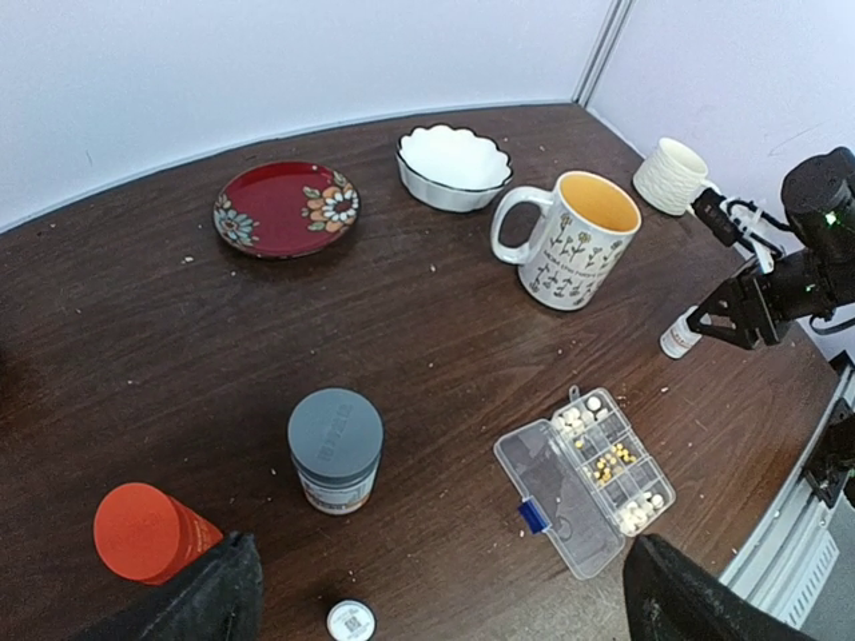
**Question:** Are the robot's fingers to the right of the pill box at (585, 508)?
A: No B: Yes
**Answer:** A

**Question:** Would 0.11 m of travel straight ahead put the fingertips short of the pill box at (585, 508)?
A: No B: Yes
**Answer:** B

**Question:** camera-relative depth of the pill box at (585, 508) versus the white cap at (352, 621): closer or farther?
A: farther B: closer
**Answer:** A

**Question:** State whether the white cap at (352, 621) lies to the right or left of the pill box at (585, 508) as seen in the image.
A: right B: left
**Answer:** B

